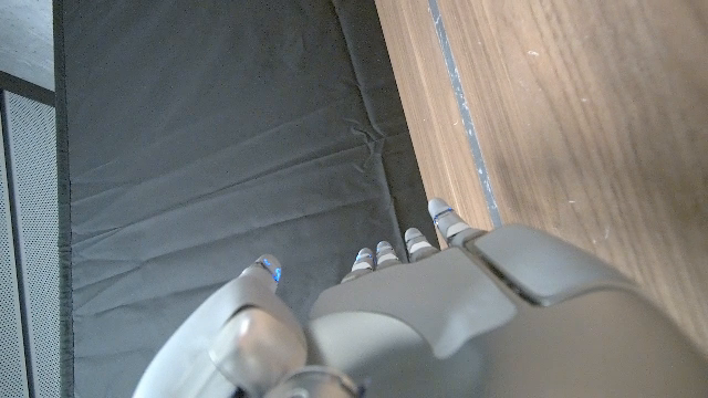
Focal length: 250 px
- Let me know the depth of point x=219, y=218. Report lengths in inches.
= 21.1
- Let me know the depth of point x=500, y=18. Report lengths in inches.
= 6.5
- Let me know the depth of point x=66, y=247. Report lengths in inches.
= 22.9
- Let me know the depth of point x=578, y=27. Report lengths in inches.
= 4.5
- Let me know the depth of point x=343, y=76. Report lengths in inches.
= 21.2
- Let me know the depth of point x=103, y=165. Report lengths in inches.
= 23.8
